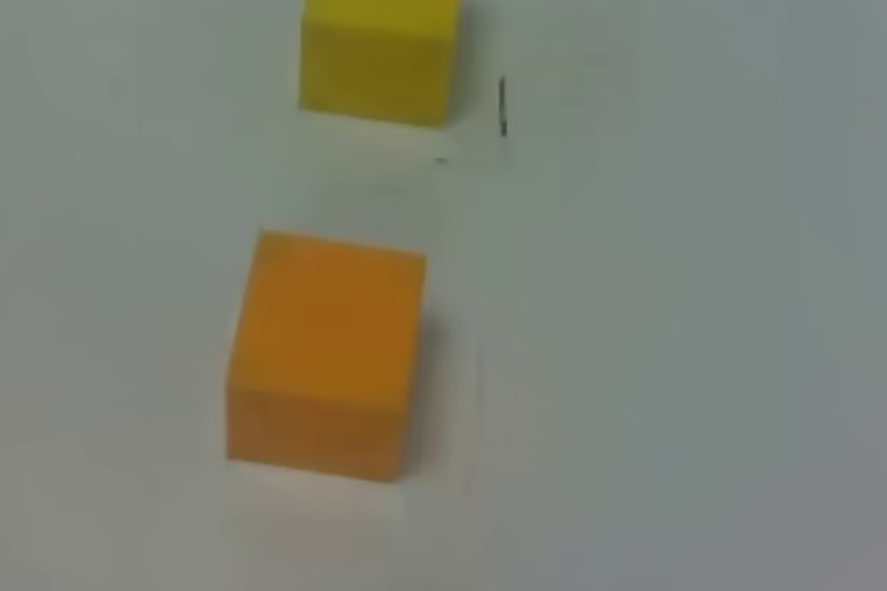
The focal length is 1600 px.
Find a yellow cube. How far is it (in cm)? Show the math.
Position in the image: (381, 17)
Opposite edges: (305, 7), (456, 28)
Apparent size = sqrt((456 - 305)^2 + (28 - 7)^2) = 152 px
Real size: about 4.0 cm
Distance = focal length * real size / apparent size = 1600 * 4.0 / 152 = 42.1 cm
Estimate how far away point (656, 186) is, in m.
0.448
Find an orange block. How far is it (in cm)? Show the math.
Position in the image: (328, 325)
Opposite edges: (307, 467), (341, 243)
Apparent size = sqrt((341 - 307)^2 + (467 - 243)^2) = 227 px
Real size: about 5.4 cm
Distance = focal length * real size / apparent size = 1600 * 5.4 / 227 = 38.1 cm
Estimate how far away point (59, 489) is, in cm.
38.1
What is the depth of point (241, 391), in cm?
36.0
